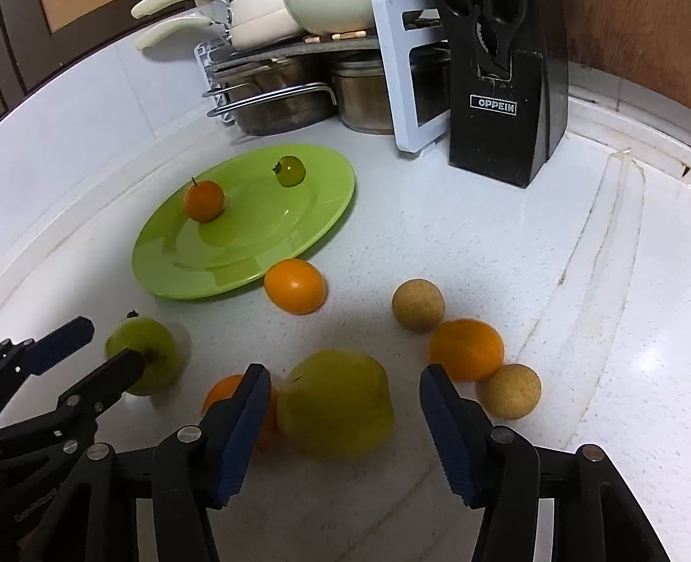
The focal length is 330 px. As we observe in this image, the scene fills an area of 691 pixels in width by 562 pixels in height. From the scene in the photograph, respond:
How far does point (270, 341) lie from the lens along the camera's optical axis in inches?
7.77

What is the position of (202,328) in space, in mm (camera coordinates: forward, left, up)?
(215, 100, -34)

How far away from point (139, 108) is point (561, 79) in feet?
1.955

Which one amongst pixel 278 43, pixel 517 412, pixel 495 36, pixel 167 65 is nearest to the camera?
pixel 517 412

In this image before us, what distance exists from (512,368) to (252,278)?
16.3 centimetres

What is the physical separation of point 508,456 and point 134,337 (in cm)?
18.9

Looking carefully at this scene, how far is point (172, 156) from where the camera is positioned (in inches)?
19.41

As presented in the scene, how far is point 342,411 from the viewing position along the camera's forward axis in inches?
4.52

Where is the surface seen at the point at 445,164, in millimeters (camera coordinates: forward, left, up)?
(296, -97, 112)

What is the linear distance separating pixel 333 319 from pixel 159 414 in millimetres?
129

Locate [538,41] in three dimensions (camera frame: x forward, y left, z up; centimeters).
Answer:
(15.9, -13.8, 17.1)

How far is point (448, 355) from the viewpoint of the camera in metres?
0.146

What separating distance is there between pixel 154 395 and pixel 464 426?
0.194 m

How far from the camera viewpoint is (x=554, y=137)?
262 mm

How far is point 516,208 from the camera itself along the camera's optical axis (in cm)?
23.6

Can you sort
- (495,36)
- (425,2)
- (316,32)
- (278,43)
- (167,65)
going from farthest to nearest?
(167,65) > (278,43) > (316,32) > (425,2) > (495,36)

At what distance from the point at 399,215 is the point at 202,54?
1.499 ft

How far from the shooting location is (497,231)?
22.3cm

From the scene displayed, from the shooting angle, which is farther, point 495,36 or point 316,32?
point 316,32

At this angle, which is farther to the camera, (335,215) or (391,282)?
(335,215)

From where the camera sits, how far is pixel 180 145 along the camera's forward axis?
49.5 centimetres

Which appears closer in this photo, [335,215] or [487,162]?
[335,215]

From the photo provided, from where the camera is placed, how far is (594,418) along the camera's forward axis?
0.399 feet
